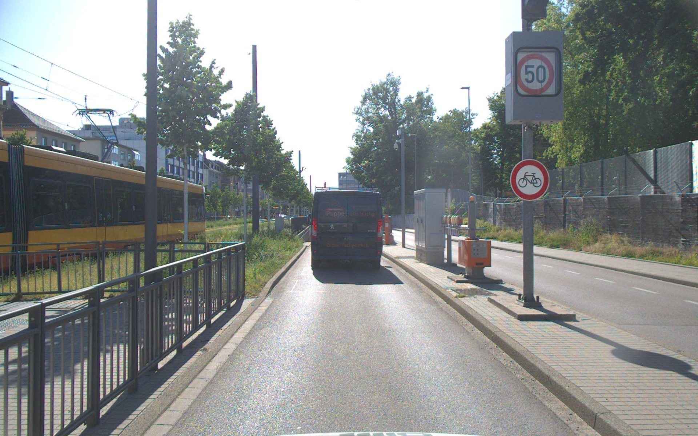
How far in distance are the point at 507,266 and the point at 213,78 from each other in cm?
983

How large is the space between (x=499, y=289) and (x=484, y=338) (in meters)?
3.77

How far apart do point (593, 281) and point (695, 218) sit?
27.1 feet

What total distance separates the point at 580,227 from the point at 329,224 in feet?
51.3

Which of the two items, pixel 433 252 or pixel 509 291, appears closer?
pixel 509 291

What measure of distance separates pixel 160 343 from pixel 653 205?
20.6 metres

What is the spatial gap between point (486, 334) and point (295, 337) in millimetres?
2416

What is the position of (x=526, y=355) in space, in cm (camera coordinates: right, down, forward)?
(177, 138, 602)

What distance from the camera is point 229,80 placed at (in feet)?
45.9

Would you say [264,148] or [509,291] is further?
[264,148]

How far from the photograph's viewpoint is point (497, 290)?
10.5 meters

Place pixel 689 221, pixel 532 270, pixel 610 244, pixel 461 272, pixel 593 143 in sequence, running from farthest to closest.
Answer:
pixel 593 143 → pixel 610 244 → pixel 689 221 → pixel 532 270 → pixel 461 272

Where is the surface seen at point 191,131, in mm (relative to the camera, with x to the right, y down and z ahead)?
(-3654, -1772, 13108)

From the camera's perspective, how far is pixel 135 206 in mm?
24339

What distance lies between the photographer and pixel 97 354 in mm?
4111

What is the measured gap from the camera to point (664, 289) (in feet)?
41.0

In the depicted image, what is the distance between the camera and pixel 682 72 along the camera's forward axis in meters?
27.9

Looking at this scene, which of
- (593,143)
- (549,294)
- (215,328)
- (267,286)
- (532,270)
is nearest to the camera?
(215,328)

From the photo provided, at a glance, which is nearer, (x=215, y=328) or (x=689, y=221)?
(x=215, y=328)

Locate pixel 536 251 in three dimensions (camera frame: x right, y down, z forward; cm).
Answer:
(755, 147, 2438)

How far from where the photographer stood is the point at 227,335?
7130 mm

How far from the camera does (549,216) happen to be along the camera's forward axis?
31449mm

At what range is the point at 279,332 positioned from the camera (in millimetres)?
7493
